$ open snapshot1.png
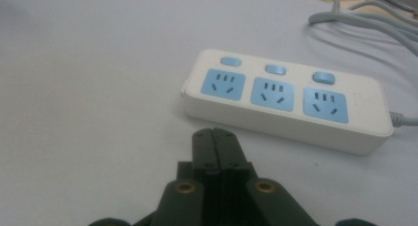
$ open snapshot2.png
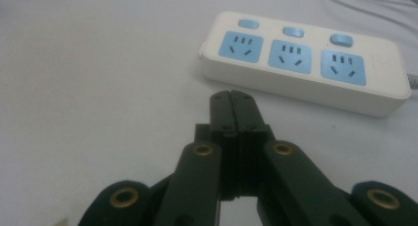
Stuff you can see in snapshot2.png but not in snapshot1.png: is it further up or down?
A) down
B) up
A
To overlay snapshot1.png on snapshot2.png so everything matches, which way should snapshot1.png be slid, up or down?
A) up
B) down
A
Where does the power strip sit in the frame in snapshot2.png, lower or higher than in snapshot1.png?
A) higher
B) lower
A
